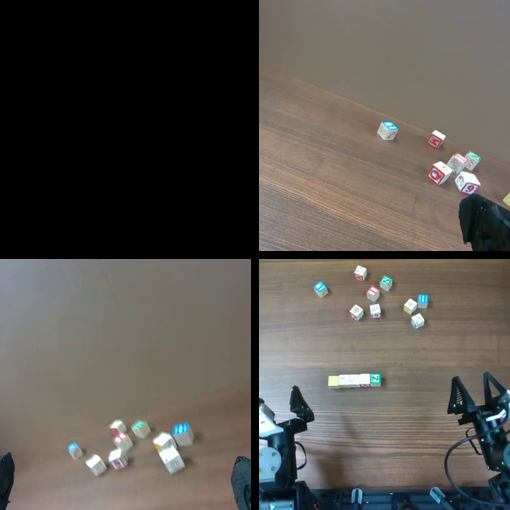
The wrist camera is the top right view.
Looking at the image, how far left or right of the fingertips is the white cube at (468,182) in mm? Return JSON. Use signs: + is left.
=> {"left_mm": -208}
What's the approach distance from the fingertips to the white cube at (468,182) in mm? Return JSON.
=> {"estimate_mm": 262}
